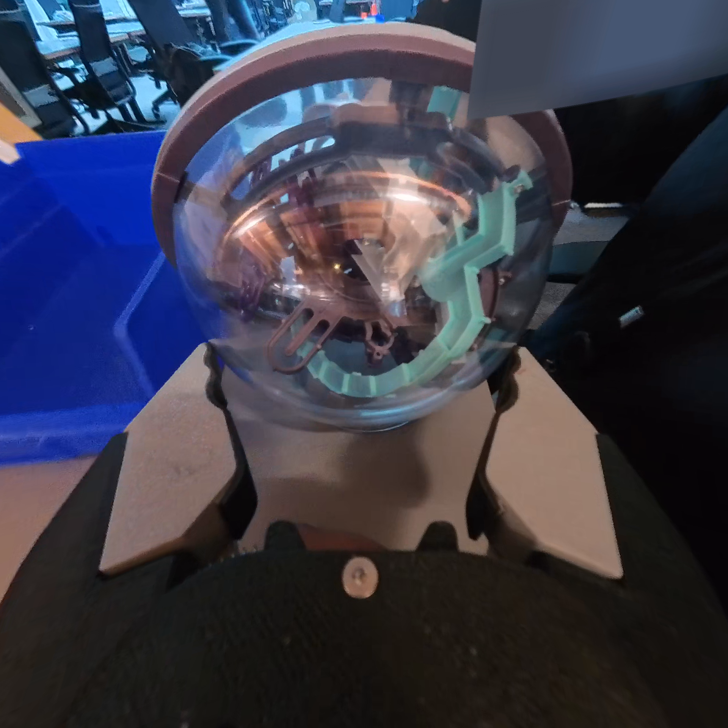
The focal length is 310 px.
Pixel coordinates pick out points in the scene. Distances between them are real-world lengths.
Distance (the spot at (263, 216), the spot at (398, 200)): 0.04 m
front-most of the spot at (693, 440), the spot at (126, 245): the spot at (693, 440)
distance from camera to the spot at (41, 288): 0.30 m
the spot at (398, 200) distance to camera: 0.09 m
